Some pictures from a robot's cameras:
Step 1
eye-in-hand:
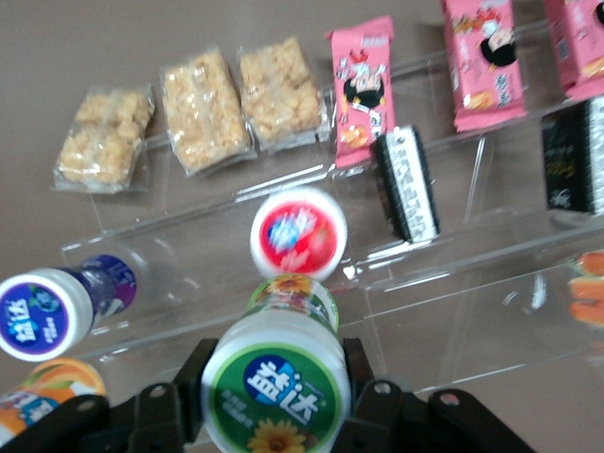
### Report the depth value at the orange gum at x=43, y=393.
20.3 centimeters

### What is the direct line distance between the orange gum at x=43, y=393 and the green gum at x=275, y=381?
16.4 centimeters

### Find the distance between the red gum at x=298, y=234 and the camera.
20.6 centimeters

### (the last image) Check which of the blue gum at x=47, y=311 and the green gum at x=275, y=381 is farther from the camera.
The blue gum

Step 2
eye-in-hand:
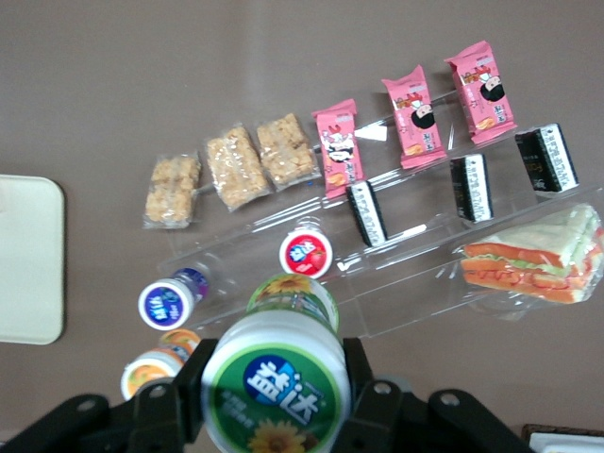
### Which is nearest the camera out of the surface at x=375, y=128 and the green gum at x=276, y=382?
The green gum at x=276, y=382

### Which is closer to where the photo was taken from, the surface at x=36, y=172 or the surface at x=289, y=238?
The surface at x=289, y=238

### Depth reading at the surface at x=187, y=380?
11.4 centimeters

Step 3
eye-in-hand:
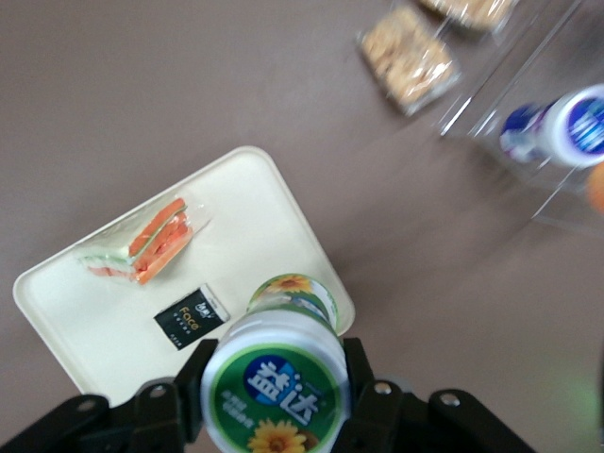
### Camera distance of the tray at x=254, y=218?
44.9 centimeters

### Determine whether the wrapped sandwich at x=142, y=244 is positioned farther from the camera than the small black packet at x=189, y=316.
No

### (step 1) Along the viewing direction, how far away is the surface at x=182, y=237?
38.2 centimeters

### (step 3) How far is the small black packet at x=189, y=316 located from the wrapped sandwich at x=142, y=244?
11.7 centimeters

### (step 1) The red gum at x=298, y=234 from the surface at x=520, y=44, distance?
32.0 centimeters

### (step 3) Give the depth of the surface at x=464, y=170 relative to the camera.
43.6 centimeters

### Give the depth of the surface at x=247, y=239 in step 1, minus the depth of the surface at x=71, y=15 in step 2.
-15.8 centimeters

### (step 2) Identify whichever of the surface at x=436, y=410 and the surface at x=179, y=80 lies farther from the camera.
The surface at x=179, y=80

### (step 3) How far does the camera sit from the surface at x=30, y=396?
49.6 centimeters

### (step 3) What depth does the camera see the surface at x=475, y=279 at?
46.1 centimeters

